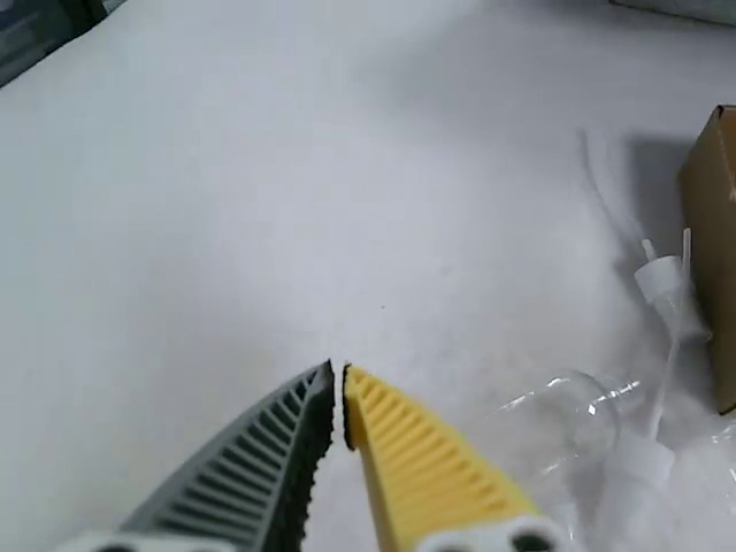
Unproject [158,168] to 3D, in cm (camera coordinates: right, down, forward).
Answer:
(-14.4, -7.5, 35.4)

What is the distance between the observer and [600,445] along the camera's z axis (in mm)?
226

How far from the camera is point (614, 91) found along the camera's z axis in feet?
1.193

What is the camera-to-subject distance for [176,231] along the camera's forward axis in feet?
1.044

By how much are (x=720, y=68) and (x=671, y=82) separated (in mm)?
42

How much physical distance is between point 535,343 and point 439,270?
0.063m

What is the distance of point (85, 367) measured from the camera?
26.8 cm

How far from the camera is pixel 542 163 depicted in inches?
12.93

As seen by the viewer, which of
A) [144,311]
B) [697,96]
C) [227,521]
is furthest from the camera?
[697,96]

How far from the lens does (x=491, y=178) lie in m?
0.323

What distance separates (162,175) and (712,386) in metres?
0.338

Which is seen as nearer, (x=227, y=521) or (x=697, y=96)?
(x=227, y=521)

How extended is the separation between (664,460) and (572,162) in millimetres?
184

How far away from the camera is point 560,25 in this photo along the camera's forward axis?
413 mm

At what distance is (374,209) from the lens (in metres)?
0.316

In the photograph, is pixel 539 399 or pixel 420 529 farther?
pixel 539 399

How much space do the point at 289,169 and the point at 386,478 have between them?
0.909 ft

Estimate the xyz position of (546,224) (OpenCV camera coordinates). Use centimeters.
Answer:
(10.2, -3.1, 30.0)

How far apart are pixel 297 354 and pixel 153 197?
157mm

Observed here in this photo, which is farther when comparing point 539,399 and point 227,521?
point 539,399

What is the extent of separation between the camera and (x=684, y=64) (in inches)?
14.79

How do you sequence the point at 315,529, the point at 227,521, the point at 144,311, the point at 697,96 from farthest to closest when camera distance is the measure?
the point at 697,96 → the point at 144,311 → the point at 315,529 → the point at 227,521

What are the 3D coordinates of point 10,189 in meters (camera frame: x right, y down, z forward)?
(-0.245, -0.061, 0.354)
